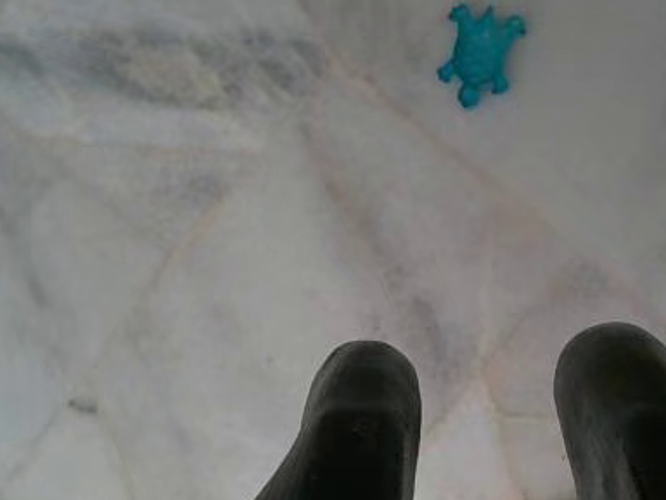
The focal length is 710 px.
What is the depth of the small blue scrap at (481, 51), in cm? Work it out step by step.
Actual size ≈ 9.1 cm
Opposite edges: (470, 107), (491, 7)
Size in pixels = √((491 - 470)² + (107 - 7)²) = 102 px
Depth = focal length · actual size / size in pixels = 710 · 9.1 / 102 = 63.3 cm
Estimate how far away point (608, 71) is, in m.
0.626
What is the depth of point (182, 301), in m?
0.703
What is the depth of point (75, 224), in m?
0.719
